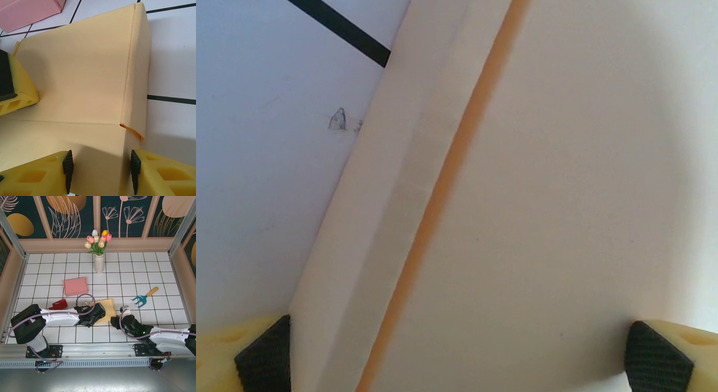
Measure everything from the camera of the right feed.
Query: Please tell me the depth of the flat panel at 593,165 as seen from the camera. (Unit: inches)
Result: 4.5 inches.
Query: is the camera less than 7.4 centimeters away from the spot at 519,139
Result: No.
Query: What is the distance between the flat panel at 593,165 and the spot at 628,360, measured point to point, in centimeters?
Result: 5.0 centimeters.
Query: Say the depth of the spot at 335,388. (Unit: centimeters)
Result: 7.6 centimeters.
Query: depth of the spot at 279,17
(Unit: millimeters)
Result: 79 millimeters.
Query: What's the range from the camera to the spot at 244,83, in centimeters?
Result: 7.9 centimeters.
